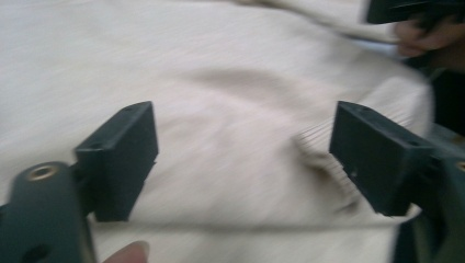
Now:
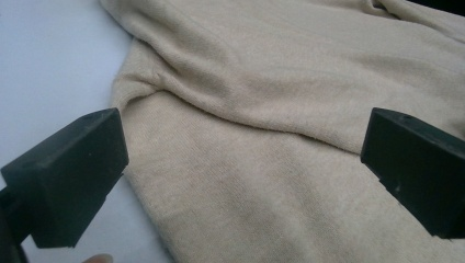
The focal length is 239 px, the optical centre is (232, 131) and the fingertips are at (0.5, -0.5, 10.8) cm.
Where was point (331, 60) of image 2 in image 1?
[165, 84]
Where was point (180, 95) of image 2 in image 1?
out of view
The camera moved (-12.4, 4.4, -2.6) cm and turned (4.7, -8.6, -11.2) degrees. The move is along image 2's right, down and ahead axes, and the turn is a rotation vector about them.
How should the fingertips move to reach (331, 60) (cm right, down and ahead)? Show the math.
Match in image 1: (165, 84)
Lens distortion: small
With the camera's turn undone = (165, 84) rotated by (-4.7, 8.6, 11.2) degrees = (211, 97)
Parallax in x = 211 − 331 = -120 px
Pixels from centre = 211 − 232 = -21 px
Depth = (focal length × move right − pixels from centre × move ahead) ÷ parallax = (239 × (-12.4) − (-21) × (-2.6)) ÷ (-120) = (-2963.6 − 54.6) ÷ (-120) = -3018.2 ÷ (-120) = 25.2 cm
Right of the camera = (x − centre x) × depth ÷ focal length = (331 − 232) × 25.2 ÷ 239 = 10.4 cm
Down from the camera = (y − centre y) × depth ÷ focal length = (60 − 131) × 25.2 ÷ 239 = -7.5 cm
Offset = (right, down, depth) − fingertips = (10.4, -7.5, 25.2) − (0.5, -0.5, 10.8) = (9.9, -7.0, 14.4) cm
Between the fingers? no
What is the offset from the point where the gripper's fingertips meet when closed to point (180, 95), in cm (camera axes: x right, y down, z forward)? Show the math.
Match in image 1: out of view, so can't triangulate
Estimated depth ≈ 16.7 cm
Right of the camera = (x − centre x) × depth ÷ focal length = (180 − 232) × 16.7 ÷ 239 = -3.6 cm
Down from the camera = (y − centre y) × depth ÷ focal length = (95 − 131) × 16.7 ÷ 239 = -2.5 cm
Offset = (right, down, depth) − fingertips = (-3.6, -2.5, 16.7) − (0.5, -0.5, 10.8) = (-4.1, -2.0, 5.9) cm
Between the fingers? no
